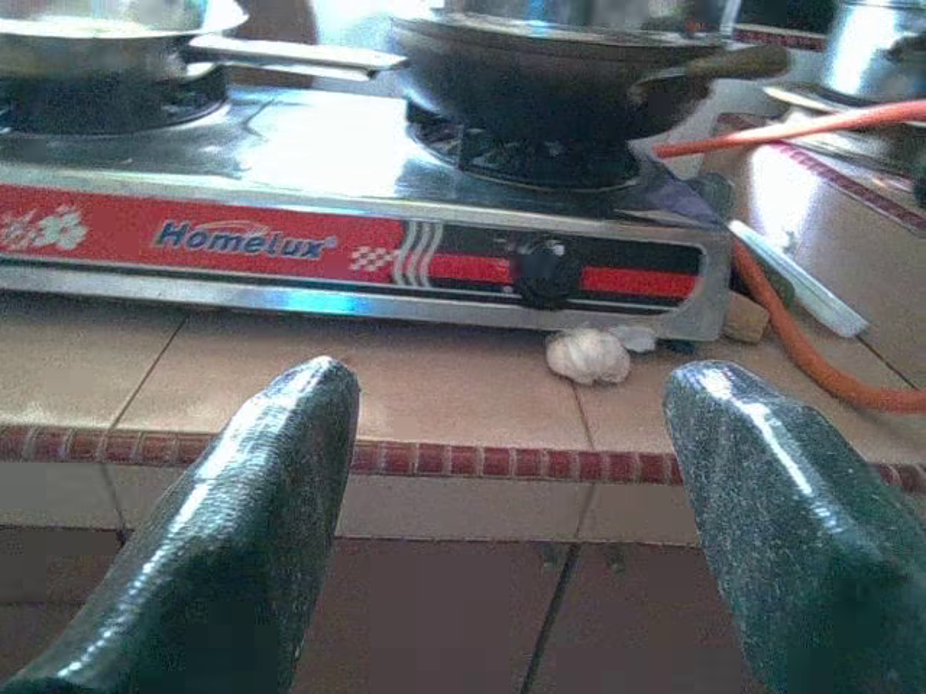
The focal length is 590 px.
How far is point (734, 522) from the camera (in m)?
0.08
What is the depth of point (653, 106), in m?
0.42
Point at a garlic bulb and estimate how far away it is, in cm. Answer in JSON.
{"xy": [586, 354], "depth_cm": 38.9}
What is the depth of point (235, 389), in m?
0.36
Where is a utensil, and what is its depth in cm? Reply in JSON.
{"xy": [36, 32], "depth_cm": 38.1}
